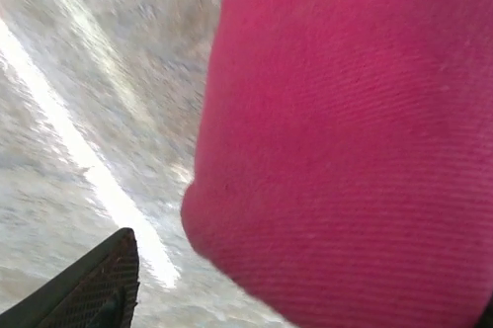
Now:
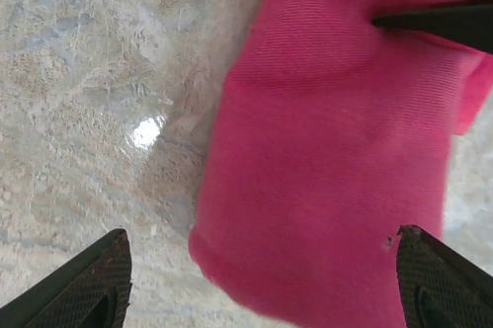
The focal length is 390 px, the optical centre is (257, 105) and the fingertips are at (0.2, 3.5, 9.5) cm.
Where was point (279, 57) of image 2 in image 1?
out of view
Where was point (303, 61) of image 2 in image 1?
out of view
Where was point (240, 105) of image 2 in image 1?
[240, 6]
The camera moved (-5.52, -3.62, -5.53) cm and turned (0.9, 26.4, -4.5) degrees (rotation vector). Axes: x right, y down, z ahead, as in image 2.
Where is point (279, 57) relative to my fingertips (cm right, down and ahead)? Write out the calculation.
Same point in image 1: out of view, so can't triangulate
Depth by eye ≈ 17.4 cm
Right of the camera = (x − centre x) × depth / focal length = (279 − 257) × 17.4 / 390 = 1.0 cm
Down from the camera = (y − centre y) × depth / focal length = (57 − 105) × 17.4 / 390 = -2.1 cm
From the fingertips = (right, down, depth) − fingertips = (1.0, -2.1, 17.4) − (0.2, 3.5, 9.5) = (0.8, -5.6, 7.9) cm
Would the fingertips close on that exact spot? no
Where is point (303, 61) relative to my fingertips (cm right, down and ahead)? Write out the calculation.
Same point in image 1: out of view, so can't triangulate
Depth by eye ≈ 17.4 cm
Right of the camera = (x − centre x) × depth / focal length = (303 − 257) × 17.4 / 390 = 2.1 cm
Down from the camera = (y − centre y) × depth / focal length = (61 − 105) × 17.4 / 390 = -2.0 cm
From the fingertips = (right, down, depth) − fingertips = (2.1, -2.0, 17.4) − (0.2, 3.5, 9.5) = (1.9, -5.5, 7.9) cm
Would the fingertips close on that exact spot? no
